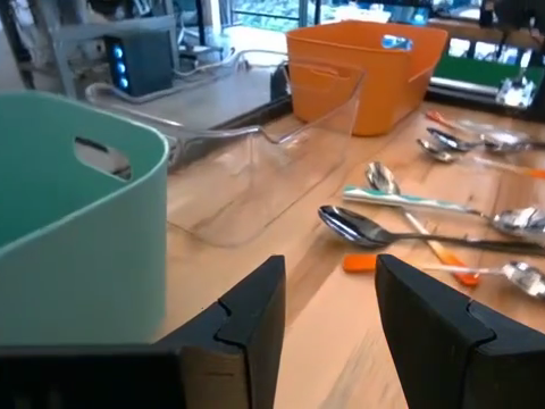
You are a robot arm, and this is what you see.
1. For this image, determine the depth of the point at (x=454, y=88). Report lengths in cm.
68.2 centimeters.
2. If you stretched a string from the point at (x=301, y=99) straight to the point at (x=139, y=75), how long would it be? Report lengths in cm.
308.8 centimeters.
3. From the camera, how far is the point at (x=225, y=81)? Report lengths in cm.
379.3 centimeters.
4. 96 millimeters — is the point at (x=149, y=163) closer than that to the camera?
Nope.
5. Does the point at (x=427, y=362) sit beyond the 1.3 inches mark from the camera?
Yep.
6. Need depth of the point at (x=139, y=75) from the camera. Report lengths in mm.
3219 millimeters.
